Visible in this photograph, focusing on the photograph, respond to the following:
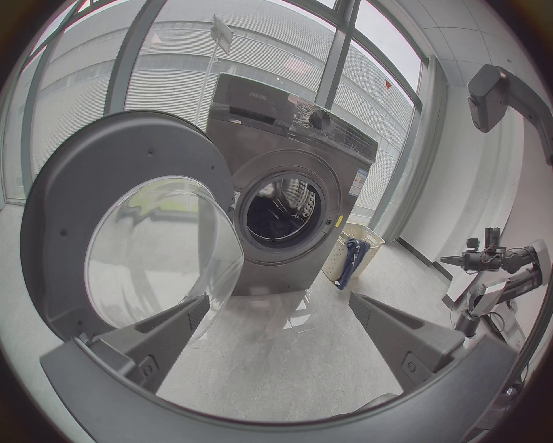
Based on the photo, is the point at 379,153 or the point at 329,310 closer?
the point at 329,310

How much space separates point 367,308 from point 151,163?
9.73 inches

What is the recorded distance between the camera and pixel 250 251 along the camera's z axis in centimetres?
56.4

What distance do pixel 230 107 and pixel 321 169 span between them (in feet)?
1.086

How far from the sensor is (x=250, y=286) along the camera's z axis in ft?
2.176

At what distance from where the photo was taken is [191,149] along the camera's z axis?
0.193m

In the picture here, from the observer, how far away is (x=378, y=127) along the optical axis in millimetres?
1283

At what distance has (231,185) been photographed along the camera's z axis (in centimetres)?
34.8

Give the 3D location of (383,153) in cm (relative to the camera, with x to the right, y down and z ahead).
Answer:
(131.2, -83.4, 149.2)

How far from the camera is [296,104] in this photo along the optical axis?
340mm

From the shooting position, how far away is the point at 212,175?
0.269 m

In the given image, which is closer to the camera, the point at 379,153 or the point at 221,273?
the point at 221,273

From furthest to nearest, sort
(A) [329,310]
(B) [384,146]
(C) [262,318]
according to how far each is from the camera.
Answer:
(B) [384,146] → (A) [329,310] → (C) [262,318]

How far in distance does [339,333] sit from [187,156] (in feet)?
2.995

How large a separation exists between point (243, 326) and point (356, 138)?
0.862m

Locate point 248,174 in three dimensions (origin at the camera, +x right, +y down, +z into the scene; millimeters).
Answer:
(-81, -136, 416)

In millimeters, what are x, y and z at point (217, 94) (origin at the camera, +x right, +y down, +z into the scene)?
(-139, -299, 273)

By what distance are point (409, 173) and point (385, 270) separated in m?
1.235

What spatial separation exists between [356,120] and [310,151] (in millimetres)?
1285

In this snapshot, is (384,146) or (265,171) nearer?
(265,171)

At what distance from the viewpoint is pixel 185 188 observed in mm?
213

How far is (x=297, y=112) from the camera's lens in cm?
34.9

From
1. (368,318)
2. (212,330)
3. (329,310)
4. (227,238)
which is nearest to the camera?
(368,318)
